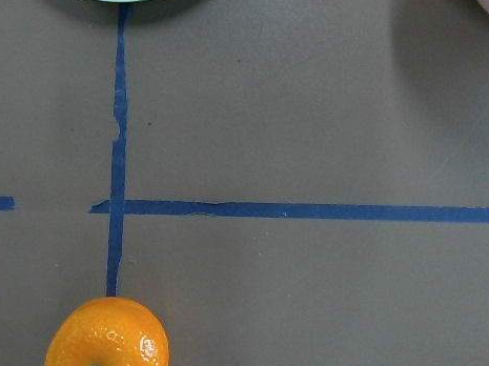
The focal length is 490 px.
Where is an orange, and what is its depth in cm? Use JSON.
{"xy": [105, 365], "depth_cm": 27.0}
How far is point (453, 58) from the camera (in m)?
0.32
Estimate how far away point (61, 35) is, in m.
0.34
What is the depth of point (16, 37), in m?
0.35
